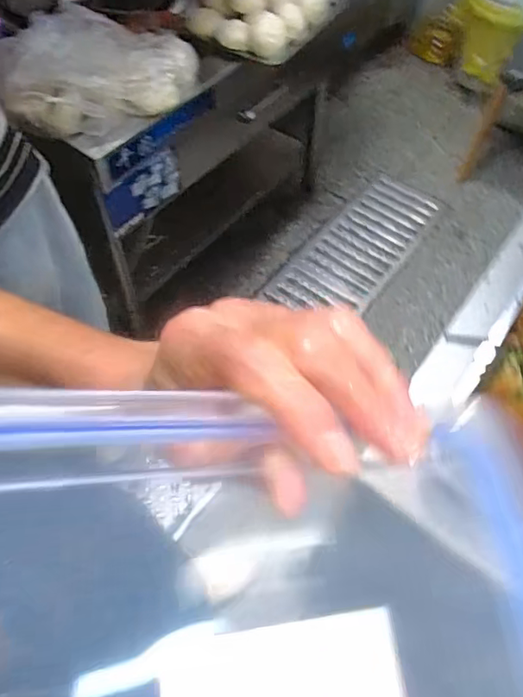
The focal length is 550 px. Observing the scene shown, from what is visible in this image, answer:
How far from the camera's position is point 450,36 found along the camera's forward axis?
7.005ft

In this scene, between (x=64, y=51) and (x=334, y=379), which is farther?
(x=64, y=51)

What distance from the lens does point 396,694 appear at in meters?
0.193

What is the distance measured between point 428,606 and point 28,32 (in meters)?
0.875

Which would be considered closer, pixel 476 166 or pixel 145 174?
pixel 145 174

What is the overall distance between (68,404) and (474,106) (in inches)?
87.87

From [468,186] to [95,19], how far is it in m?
1.542

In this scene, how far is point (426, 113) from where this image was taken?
2.034 meters

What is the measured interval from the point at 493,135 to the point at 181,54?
1470mm

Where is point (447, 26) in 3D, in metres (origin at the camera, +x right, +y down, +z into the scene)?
(0.767, -1.328, 2.094)

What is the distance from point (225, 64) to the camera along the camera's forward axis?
102.3cm

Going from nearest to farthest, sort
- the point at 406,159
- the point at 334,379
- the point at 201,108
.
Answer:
the point at 334,379, the point at 201,108, the point at 406,159

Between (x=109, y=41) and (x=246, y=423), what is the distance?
0.854 meters

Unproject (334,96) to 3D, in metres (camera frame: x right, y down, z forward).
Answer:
(0.263, -0.912, 1.865)

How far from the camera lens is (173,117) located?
37.40 inches

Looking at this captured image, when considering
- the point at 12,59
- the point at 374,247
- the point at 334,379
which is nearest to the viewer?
the point at 334,379

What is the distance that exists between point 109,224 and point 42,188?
390 millimetres

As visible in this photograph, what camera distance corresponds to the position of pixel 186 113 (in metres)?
0.966

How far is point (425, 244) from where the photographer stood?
1.881m

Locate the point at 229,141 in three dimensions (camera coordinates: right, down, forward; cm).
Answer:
(-7.6, -50.0, 125.8)

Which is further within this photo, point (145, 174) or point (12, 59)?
point (145, 174)

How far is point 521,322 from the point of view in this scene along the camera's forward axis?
0.702m

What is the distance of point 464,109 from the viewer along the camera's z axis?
6.542 feet
